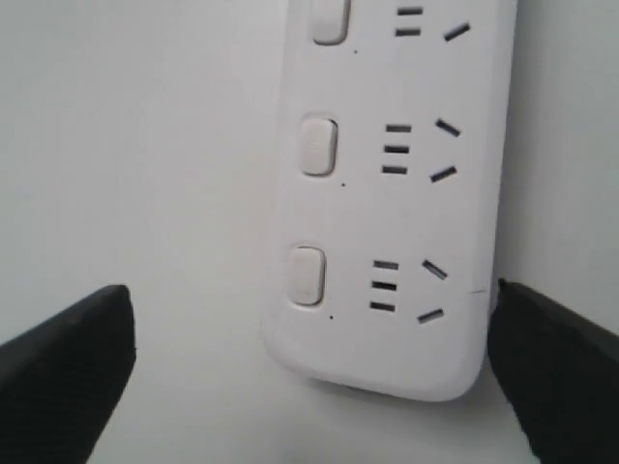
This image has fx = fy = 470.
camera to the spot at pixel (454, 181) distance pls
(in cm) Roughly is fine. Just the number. 13
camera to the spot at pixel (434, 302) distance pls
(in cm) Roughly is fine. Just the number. 13
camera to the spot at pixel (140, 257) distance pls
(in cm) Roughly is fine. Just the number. 20
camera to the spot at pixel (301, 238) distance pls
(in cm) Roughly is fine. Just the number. 15
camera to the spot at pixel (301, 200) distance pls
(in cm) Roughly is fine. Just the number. 15
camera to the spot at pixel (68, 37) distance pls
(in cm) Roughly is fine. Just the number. 22
